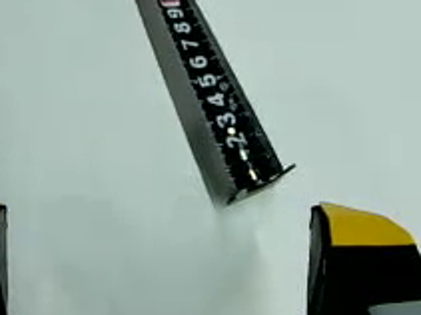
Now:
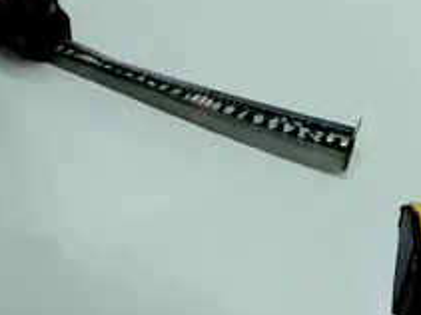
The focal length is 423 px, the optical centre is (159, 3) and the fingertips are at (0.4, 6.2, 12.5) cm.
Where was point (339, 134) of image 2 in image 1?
[258, 162]
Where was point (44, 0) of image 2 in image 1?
out of view
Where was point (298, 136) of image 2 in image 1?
[216, 119]
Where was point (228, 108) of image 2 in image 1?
[183, 25]
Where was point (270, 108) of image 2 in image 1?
[222, 62]
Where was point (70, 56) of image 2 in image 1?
out of view
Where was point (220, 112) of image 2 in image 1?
[171, 23]
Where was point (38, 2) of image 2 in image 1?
out of view
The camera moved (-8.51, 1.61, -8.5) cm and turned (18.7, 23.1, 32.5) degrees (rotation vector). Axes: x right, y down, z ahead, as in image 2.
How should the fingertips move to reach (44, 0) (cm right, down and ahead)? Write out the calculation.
Same point in image 1: out of view, so can't triangulate
Depth ≈ 32.5 cm
Right of the camera ≈ -9.0 cm
Down from the camera ≈ -0.2 cm
Offset = (right, down, depth) − fingertips = (-9.0, -0.2, 32.5) − (0.4, 6.2, 12.5) = (-9.4, -6.4, 20.0) cm
If I closed now, would that point be between the fingertips? no
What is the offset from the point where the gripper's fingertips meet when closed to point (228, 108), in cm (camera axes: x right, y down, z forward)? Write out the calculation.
Same point in image 1: (183, 25)
Lens distortion: small
Without the rotation = (183, 25) rotated by (-18.7, -23.1, -32.5) degrees = (62, 203)
Disparity in x = 62 − 228 = -166 px
Pixels from centre = 62 − 159 = -97 px
Depth = (focal length × move right − pixels from centre × move ahead) / disparity = (423 × (-8.51) − (-97) × (-8.5)) / (-166) = (-3599.73 − 824.5) / (-166) = -4424.23 / (-166) = 26.7 cm
Right of the camera ≈ 4.5 cm
Down from the camera ≈ 6.9 cm
Offset = (right, down, depth) − fingertips = (4.5, 6.9, 26.7) − (0.4, 6.2, 12.5) = (4.1, 0.7, 14.2) cm
If I closed now, would that point be between the fingertips? no
